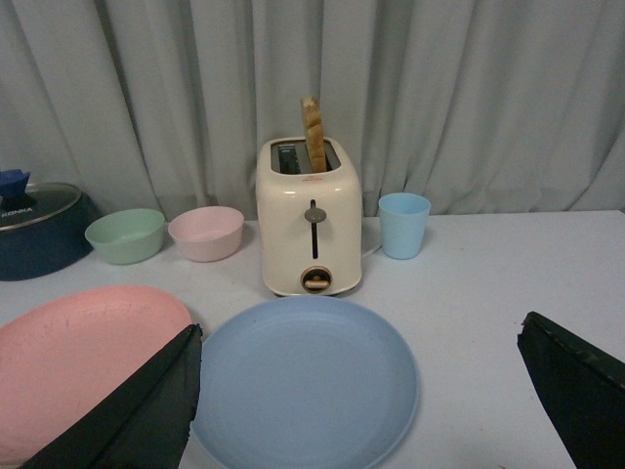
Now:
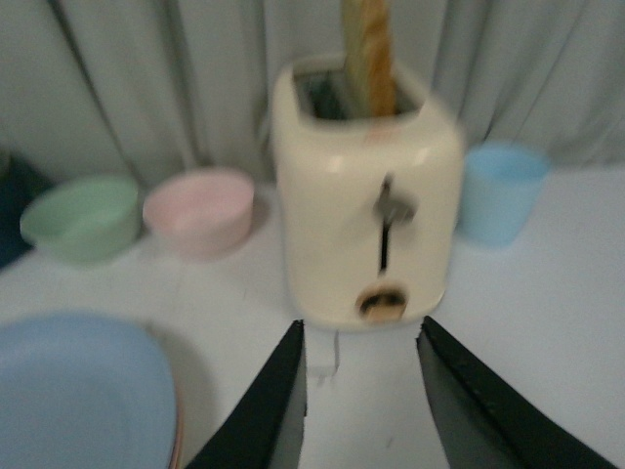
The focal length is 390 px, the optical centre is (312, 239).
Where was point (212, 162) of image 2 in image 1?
[216, 203]
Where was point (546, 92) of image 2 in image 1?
[439, 162]
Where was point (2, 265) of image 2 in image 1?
[68, 262]
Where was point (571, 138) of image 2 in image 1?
[463, 193]
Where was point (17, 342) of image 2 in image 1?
[87, 300]
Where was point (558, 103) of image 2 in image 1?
[448, 169]
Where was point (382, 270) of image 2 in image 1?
[314, 256]
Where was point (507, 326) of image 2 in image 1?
[398, 301]
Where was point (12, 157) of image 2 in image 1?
[82, 192]
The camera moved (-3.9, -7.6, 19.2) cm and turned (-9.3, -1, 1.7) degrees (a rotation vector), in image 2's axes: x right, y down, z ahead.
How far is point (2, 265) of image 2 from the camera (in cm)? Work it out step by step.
Match in image 1: (68, 262)
Lens distortion: small
With the camera's turn undone = (68, 262) rotated by (9.3, 1, -1.7) degrees = (77, 206)
Parallax in x = 77 - 2 = 75 px
Pixels from centre = 77 - 312 = -235 px
Depth = (focal length · move right - pixels from centre · move ahead) / parallax = (390 · (-3.9) - (-235) · 19.2) / 75 = (-1521 - (-4512)) / 75 = 2991 / 75 = 39.9 cm
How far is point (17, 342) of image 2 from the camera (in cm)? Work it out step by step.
Match in image 1: (87, 300)
Lens distortion: small
With the camera's turn undone = (87, 300) rotated by (9.3, 1, -1.7) degrees = (100, 242)
Parallax in y = 242 - 342 = -100 px
Pixels from centre = 242 - 239 = 3 px
Depth = (focal length · move down - pixels from centre · move ahead) / parallax = (390 · (-7.6) - 3 · 19.2) / (-100) = (-2964 - 57.6) / (-100) = -3021.6 / (-100) = 30.2 cm
